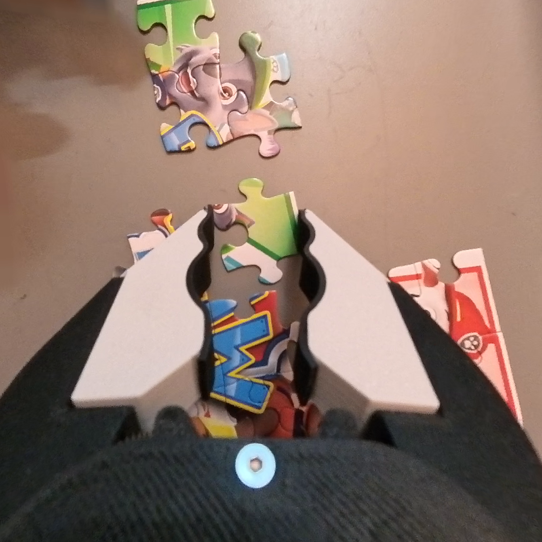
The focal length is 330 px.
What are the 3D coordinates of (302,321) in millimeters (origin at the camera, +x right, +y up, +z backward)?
(7, -11, -81)

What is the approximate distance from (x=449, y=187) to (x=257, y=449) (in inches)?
5.98

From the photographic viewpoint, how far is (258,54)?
0.15 meters

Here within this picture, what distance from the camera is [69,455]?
0.06m

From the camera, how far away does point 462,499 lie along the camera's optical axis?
0.168 ft

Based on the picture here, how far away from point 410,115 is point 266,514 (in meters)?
0.17

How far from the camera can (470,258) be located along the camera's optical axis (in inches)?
6.28

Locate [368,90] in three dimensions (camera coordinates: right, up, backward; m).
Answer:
(0.048, 0.090, -0.154)

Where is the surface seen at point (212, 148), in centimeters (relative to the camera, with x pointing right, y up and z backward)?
(-2.9, 6.1, -15.2)

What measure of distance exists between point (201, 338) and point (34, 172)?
0.449 ft

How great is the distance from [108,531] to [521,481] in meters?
0.06

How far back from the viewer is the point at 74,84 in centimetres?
14.7

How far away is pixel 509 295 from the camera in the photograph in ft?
0.53

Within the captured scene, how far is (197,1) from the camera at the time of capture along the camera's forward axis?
0.483 ft

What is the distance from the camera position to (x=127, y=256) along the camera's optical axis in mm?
152

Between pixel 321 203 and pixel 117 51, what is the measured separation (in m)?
0.13

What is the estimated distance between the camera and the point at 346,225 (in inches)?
6.16

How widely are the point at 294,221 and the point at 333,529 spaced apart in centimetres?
12.2
